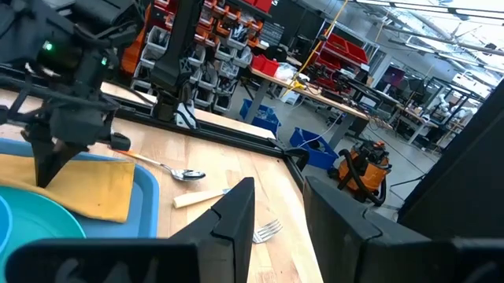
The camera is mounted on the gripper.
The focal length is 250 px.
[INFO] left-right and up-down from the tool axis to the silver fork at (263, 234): right by 0.3 in; down by 10.4 in
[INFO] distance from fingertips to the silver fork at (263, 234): 15.1 in
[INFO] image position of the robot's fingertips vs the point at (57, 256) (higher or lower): higher
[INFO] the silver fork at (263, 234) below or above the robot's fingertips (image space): below
